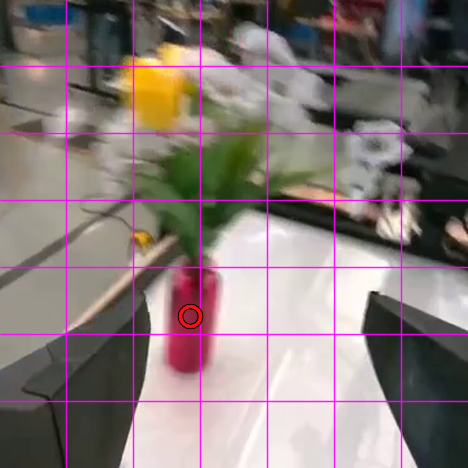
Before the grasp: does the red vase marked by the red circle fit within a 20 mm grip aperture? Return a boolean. False
